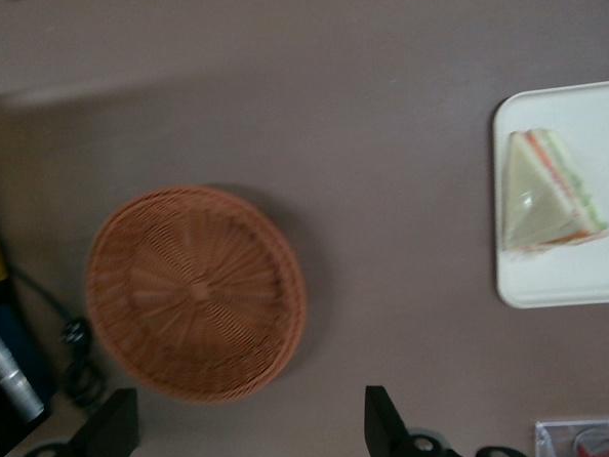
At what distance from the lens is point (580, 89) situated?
454mm

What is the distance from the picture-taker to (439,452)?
0.326 feet

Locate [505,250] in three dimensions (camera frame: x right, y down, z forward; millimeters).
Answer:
(253, 28, 495)

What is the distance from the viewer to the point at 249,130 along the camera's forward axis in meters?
0.51

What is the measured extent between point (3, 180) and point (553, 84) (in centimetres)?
72.8

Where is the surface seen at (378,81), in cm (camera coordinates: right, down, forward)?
(9.0, -17.7, 48.0)

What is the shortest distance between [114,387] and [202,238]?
0.962 feet

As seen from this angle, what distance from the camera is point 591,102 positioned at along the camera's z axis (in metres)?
0.46

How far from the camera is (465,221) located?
0.50 m

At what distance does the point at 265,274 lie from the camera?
0.53 metres

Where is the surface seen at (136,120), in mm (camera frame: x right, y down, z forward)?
(-220, -142, 524)

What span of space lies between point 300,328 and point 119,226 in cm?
26.4

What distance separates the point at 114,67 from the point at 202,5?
0.14m

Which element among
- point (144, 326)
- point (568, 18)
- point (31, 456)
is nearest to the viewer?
point (31, 456)

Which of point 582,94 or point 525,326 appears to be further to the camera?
point 525,326

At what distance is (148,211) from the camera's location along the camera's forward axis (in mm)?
506

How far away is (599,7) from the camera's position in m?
0.44

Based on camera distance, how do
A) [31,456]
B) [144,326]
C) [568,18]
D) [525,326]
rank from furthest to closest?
[144,326], [525,326], [568,18], [31,456]

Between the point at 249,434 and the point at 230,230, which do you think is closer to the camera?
the point at 230,230

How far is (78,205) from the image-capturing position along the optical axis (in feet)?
1.83

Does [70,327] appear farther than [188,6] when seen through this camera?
Yes

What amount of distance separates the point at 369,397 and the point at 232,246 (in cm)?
40.8

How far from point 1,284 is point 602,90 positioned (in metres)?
0.81
